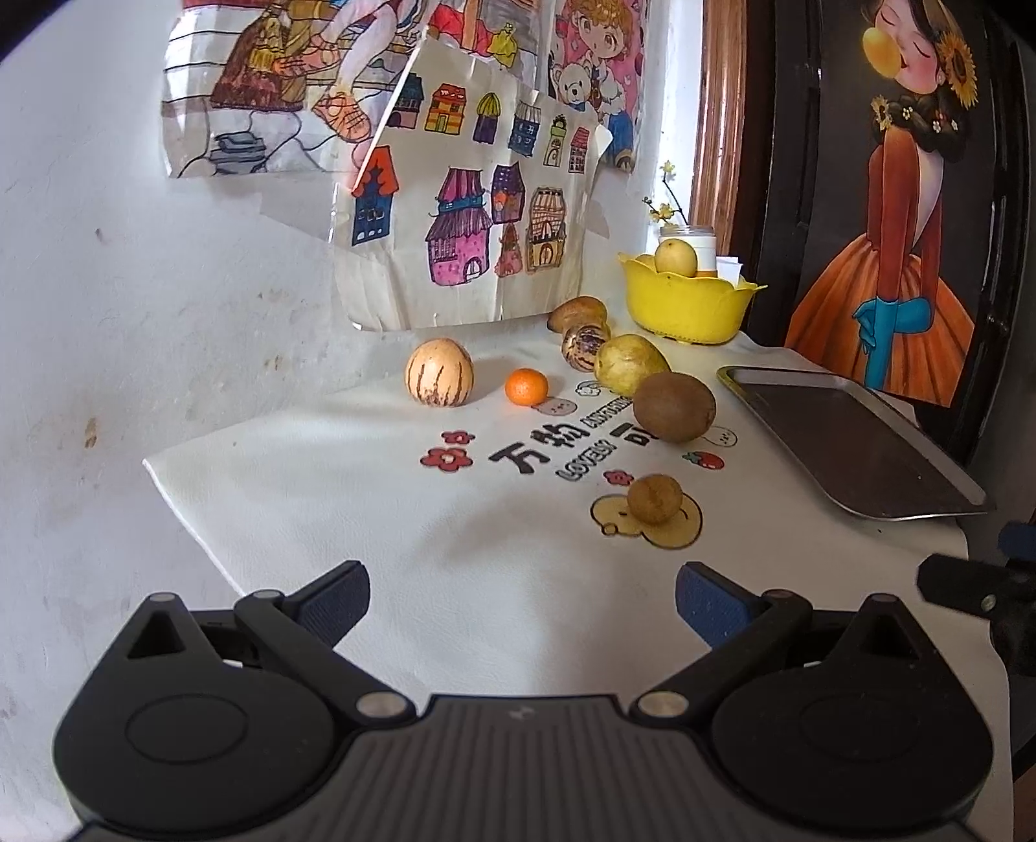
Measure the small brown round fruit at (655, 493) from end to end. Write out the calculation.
True size ≈ 2.7 cm
Opposite edges: (655, 474), (655, 524)
Size in the image = 524 - 474 = 50 px
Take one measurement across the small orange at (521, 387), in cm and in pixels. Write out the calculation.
True size ≈ 3.4 cm
Opposite edges: (504, 387), (548, 387)
Size in the image = 548 - 504 = 44 px
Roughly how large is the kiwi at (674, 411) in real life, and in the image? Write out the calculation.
True size ≈ 5.1 cm
Opposite edges: (674, 372), (674, 442)
Size in the image = 442 - 372 = 70 px
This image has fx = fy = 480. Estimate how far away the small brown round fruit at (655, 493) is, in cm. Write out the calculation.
Distance from the camera = focal length × true size / size in the image = 480 × 2.7 / 50 = 25.9 cm
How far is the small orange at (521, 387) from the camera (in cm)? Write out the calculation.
Distance from the camera = focal length × true size / size in the image = 480 × 3.4 / 44 = 37.1 cm
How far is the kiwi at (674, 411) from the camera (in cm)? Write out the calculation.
Distance from the camera = focal length × true size / size in the image = 480 × 5.1 / 70 = 35.0 cm
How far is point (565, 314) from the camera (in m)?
0.56
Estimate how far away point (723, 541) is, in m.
0.24
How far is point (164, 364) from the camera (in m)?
0.24
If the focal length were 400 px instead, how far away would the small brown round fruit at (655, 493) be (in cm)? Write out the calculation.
Distance from the camera = focal length × true size / size in the image = 400 × 2.7 / 50 = 21.6 cm
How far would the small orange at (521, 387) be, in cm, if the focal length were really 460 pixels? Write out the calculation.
Distance from the camera = focal length × true size / size in the image = 460 × 3.4 / 44 = 35.5 cm
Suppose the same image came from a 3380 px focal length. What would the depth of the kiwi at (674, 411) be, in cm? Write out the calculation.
Distance from the camera = focal length × true size / size in the image = 3380 × 5.1 / 70 = 246.3 cm
